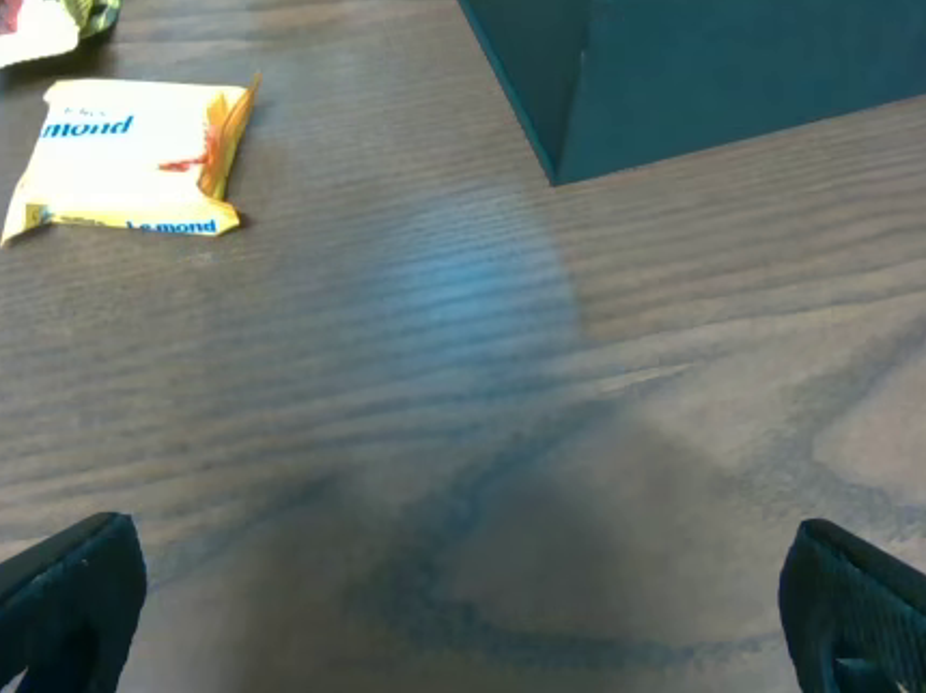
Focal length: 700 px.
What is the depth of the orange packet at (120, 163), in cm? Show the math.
True size: about 6.1 cm
Endpoints: (28, 161), (231, 167)
Size in pixels = sqrt((231 - 28)^2 + (167 - 161)^2) = 203 px
Depth = focal length * true size / size in pixels = 700 * 6.1 / 203 = 21.0 cm
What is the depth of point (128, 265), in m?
0.224
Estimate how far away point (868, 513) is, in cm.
18.7
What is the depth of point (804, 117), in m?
0.254
